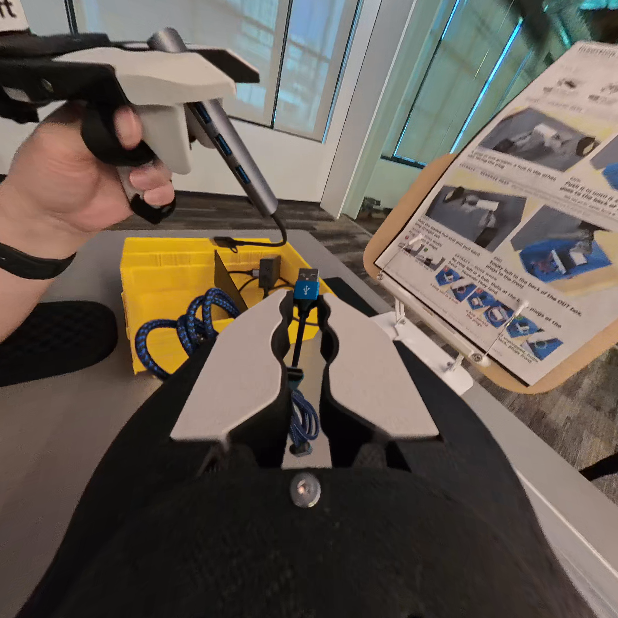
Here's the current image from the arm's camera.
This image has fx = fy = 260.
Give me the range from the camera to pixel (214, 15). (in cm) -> 203.0 centimetres
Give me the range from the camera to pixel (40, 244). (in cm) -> 21.6 centimetres
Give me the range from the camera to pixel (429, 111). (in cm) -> 383.5 centimetres
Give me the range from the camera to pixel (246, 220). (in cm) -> 261.4 centimetres
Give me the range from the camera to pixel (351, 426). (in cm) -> 6.8 centimetres
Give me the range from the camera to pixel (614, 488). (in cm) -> 131.4 centimetres
